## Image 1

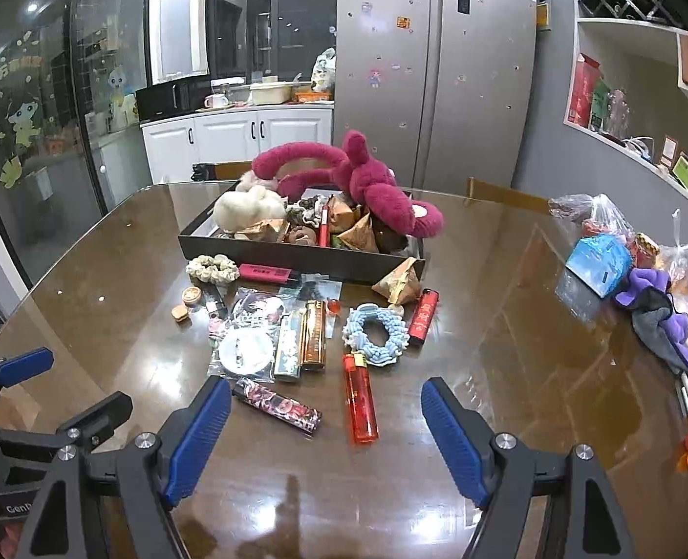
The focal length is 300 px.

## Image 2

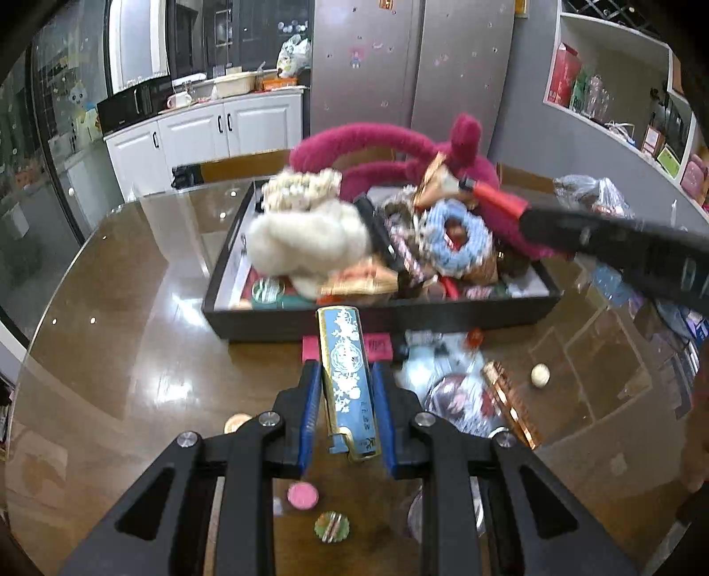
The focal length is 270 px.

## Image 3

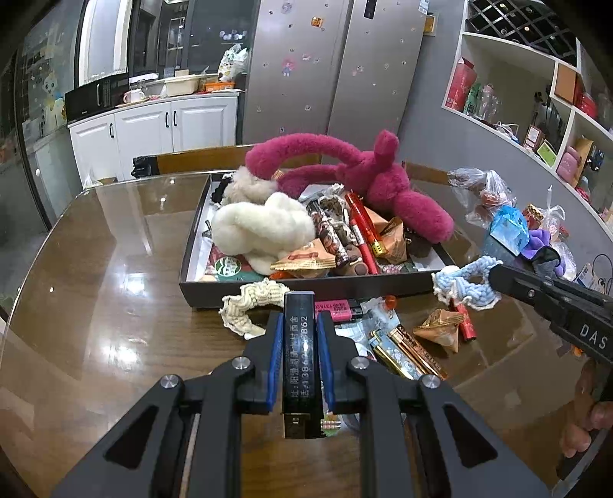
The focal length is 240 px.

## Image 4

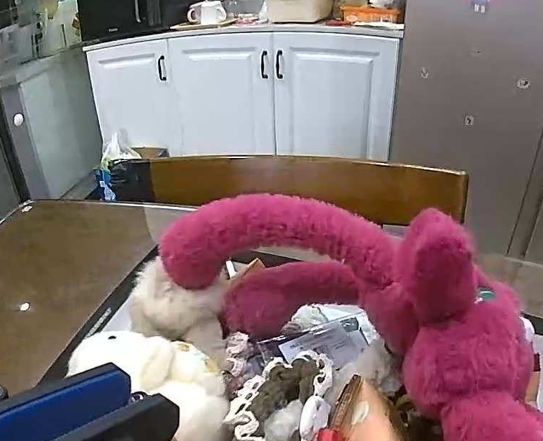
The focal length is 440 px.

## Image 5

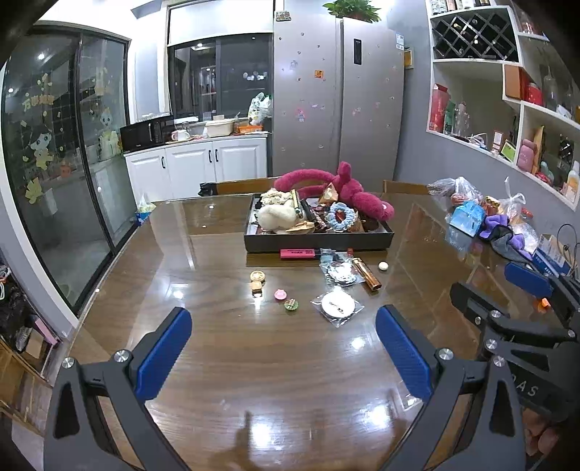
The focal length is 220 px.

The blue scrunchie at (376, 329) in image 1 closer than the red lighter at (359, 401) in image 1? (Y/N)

N

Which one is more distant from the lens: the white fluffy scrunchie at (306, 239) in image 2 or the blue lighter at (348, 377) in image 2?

The white fluffy scrunchie, by depth.

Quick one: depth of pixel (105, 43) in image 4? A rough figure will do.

Roughly 173 centimeters.

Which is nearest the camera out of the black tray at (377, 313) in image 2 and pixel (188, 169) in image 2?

It's the black tray at (377, 313) in image 2.

